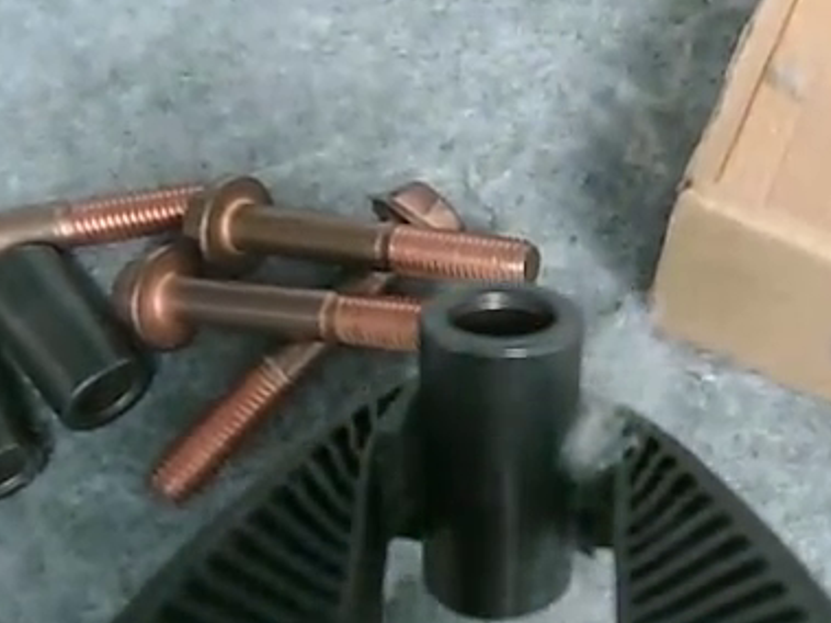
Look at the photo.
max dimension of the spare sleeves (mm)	39
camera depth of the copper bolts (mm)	190
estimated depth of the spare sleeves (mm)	182
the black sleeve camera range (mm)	110
